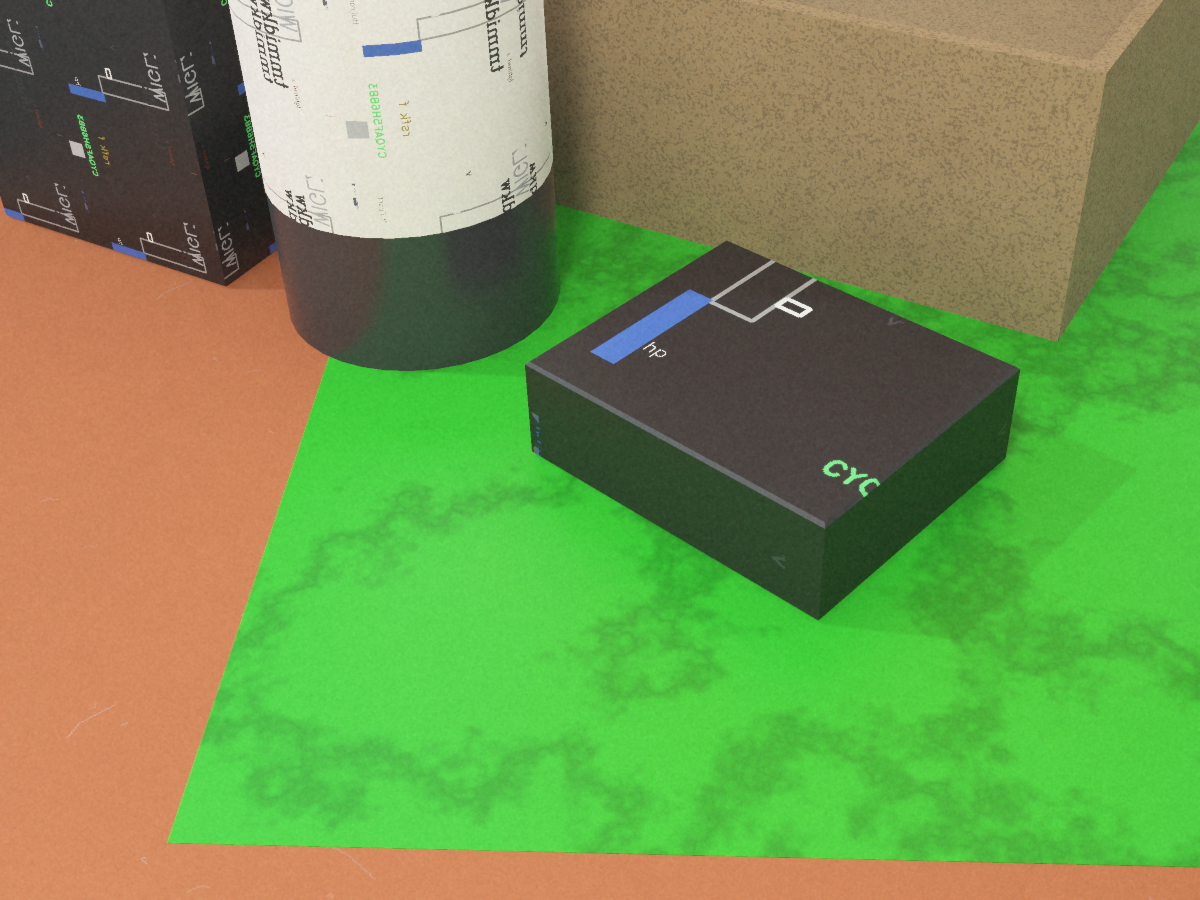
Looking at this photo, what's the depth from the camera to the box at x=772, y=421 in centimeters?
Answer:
33.3
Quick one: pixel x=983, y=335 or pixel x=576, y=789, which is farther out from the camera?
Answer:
pixel x=983, y=335
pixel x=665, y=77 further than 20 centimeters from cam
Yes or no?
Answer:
Yes.
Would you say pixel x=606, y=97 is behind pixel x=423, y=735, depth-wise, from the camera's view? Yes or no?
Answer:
Yes.
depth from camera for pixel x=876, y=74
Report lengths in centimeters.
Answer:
38.4
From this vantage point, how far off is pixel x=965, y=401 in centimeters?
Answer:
33.6
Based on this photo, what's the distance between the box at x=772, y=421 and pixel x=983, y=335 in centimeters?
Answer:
9.8
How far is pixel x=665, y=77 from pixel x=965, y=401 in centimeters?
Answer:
13.8
